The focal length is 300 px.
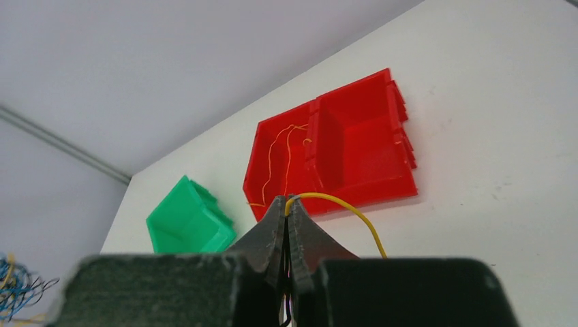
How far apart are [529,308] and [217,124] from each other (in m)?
0.758

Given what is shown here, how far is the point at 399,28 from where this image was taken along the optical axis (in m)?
0.586

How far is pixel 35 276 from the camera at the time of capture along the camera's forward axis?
0.726m

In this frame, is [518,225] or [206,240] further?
[206,240]

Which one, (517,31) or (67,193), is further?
(67,193)

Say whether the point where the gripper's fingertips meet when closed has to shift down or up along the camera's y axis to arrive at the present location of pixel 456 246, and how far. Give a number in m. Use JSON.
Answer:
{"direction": "down", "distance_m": 0.068}

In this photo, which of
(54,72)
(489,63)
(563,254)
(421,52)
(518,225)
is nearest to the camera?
(563,254)

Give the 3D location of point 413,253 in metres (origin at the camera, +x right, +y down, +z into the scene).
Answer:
(0.141, 0.099, 0.333)

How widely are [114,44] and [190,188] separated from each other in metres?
0.406

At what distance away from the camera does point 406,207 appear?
369 mm

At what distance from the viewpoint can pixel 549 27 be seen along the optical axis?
1.294ft

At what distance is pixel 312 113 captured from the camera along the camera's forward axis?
0.458 meters

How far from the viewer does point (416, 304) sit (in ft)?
0.098

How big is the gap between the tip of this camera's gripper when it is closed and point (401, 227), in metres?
0.257

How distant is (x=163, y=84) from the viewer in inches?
29.46

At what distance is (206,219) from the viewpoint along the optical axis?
595 millimetres

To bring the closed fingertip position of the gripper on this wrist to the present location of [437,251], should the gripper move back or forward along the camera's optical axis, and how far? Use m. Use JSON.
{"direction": "forward", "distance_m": 0.170}

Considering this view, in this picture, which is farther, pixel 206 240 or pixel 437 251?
pixel 206 240

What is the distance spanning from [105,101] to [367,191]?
755 millimetres

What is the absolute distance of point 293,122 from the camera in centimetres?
50.6

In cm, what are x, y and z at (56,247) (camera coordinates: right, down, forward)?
(-62.7, 21.9, 78.4)

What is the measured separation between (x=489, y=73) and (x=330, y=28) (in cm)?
35.3

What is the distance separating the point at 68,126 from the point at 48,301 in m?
0.472

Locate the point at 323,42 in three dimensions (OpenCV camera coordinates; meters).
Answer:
(0.077, -0.283, 0.670)

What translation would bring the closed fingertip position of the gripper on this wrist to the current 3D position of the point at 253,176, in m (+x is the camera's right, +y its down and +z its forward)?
(-0.055, -0.001, 0.317)

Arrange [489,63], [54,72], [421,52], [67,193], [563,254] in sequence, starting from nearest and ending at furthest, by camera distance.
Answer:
1. [563,254]
2. [489,63]
3. [421,52]
4. [54,72]
5. [67,193]

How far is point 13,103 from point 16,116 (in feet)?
0.142
